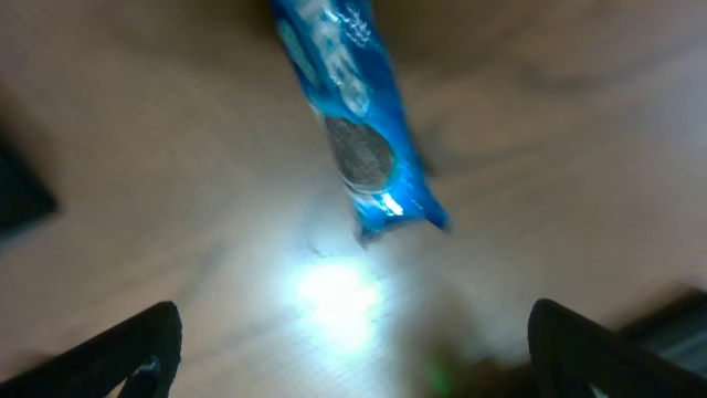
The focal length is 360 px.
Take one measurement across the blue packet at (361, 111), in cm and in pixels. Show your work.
Physical size ≈ 4.1 cm
Endpoints: (325, 125), (400, 98)
Size in the image = √((400 - 325)² + (125 - 98)²) = 80 px
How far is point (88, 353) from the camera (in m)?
0.068
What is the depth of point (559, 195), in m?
0.232
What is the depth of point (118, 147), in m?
0.207
